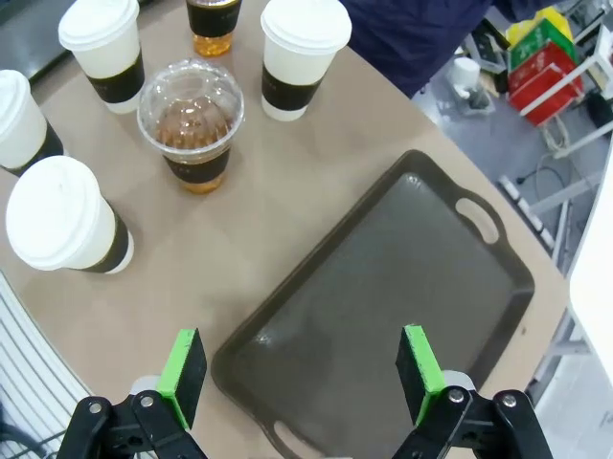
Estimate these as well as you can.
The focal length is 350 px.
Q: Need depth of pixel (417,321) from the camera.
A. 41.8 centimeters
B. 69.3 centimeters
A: A
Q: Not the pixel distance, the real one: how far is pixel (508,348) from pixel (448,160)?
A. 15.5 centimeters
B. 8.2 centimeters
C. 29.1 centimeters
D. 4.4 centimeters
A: C
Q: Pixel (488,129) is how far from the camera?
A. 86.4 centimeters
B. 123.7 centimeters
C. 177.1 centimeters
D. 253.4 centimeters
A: C
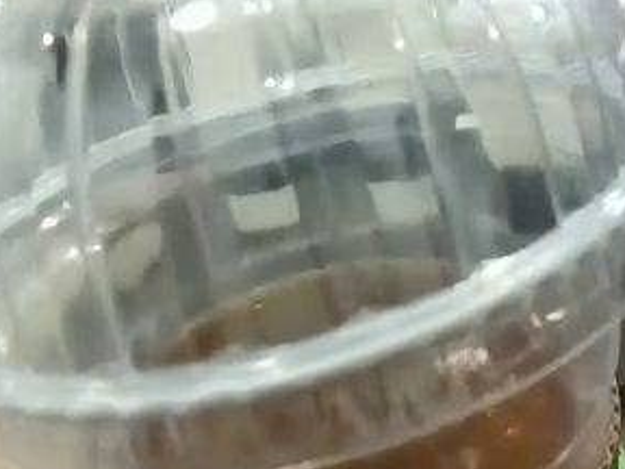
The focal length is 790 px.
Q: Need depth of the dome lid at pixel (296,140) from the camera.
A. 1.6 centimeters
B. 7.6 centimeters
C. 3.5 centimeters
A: B
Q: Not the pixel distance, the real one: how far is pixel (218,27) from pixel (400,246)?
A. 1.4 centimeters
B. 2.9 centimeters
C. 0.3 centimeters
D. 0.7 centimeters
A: B
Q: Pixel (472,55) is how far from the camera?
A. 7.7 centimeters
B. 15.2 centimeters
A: A
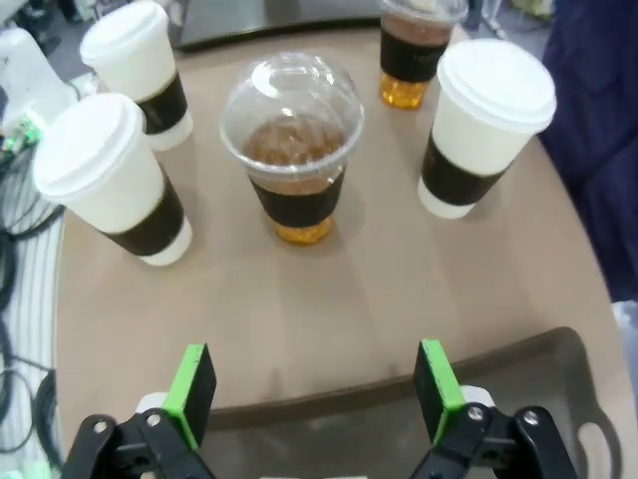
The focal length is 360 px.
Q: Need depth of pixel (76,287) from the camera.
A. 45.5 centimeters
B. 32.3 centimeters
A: B
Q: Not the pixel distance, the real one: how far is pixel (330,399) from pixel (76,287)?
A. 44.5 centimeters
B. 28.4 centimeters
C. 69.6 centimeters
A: B
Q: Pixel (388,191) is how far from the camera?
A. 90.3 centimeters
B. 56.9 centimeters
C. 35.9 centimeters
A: C
